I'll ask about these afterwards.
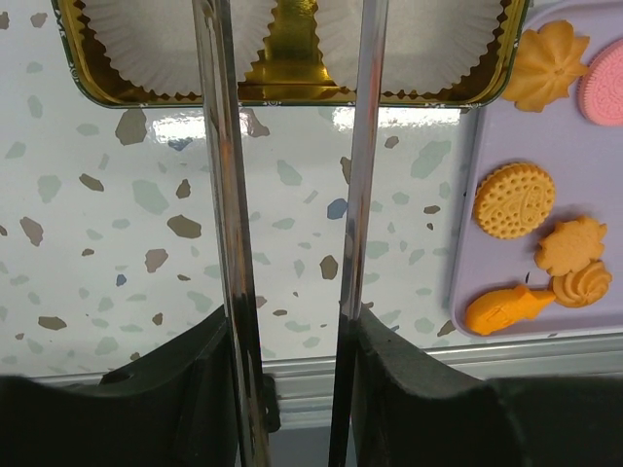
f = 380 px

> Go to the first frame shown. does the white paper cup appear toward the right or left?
right
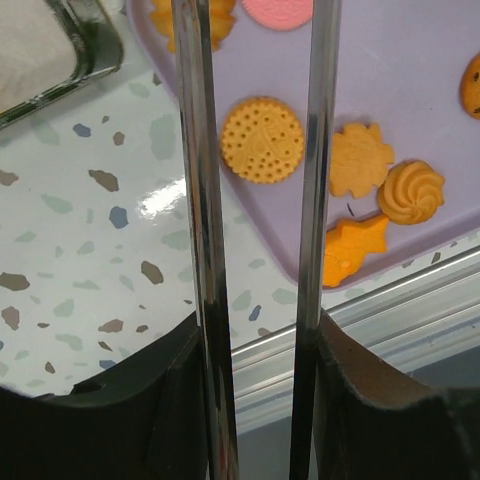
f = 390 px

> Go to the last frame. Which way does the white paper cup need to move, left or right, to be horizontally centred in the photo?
right
